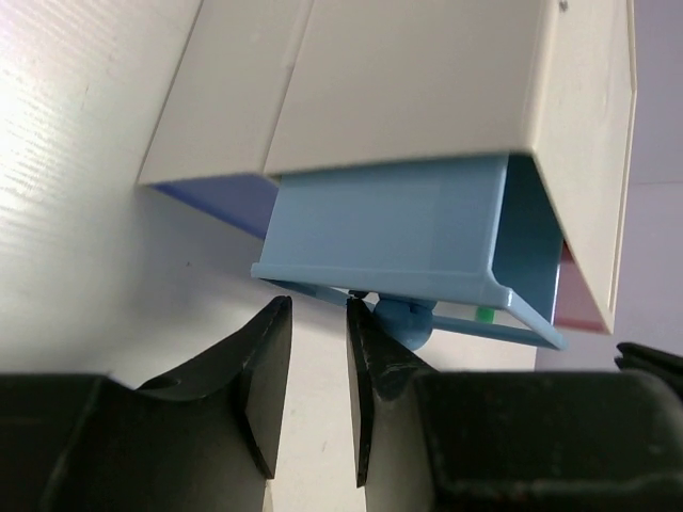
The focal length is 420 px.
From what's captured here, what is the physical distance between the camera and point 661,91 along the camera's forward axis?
619 millimetres

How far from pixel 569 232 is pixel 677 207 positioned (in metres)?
0.906

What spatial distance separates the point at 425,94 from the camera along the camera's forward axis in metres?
0.105

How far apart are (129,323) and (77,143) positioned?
78 millimetres

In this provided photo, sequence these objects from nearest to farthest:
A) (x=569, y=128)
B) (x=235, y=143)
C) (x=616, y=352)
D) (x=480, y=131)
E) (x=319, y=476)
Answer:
(x=480, y=131), (x=569, y=128), (x=235, y=143), (x=319, y=476), (x=616, y=352)

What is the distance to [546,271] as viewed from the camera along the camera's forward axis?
0.162m

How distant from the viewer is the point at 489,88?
0.095 metres

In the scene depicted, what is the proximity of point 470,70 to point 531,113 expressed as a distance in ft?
0.064

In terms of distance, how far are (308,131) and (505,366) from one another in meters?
0.623

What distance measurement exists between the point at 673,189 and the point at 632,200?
68 millimetres

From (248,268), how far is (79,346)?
0.303ft

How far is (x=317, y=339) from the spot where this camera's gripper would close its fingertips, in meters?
0.144

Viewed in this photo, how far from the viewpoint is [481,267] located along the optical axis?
3.53 inches

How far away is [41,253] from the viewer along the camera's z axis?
0.156m

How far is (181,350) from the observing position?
206 millimetres

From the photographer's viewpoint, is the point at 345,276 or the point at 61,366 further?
the point at 61,366

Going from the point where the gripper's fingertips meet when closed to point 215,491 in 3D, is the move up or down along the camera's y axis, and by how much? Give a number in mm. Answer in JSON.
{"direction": "down", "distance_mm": 21}

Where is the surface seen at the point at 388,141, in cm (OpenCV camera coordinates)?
(1.4, -3.1, 10.9)

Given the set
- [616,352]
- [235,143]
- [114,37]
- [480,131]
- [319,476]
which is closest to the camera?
[480,131]

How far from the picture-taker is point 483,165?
0.096 m

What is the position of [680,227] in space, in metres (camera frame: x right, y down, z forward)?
(0.659, -0.061, 0.787)

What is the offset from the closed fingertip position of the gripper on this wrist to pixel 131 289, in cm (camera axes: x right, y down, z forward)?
(-8.4, -0.4, 3.5)

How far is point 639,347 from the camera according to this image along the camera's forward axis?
335 mm

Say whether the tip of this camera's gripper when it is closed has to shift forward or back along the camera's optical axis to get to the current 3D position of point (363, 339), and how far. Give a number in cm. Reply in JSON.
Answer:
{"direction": "back", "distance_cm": 4.8}

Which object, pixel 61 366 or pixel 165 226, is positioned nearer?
pixel 61 366

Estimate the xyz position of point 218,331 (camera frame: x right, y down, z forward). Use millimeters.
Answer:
(-61, 38, 222)

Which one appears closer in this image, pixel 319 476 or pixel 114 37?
pixel 114 37
